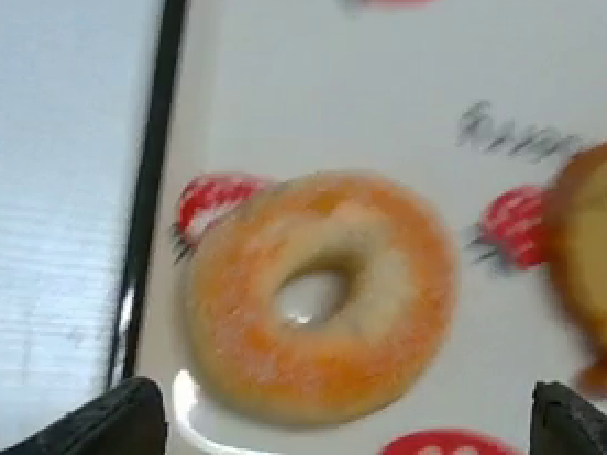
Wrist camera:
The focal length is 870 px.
What's the depth of the surface at [412, 282] in this frame in inches?

11.5 inches

What's the camera's distance to the surface at [16, 119] in inches?

12.1 inches

what depth is the surface at [69, 381] at
Answer in inches.

11.5 inches

distance from camera to the surface at [192, 256] in inches?

12.1 inches

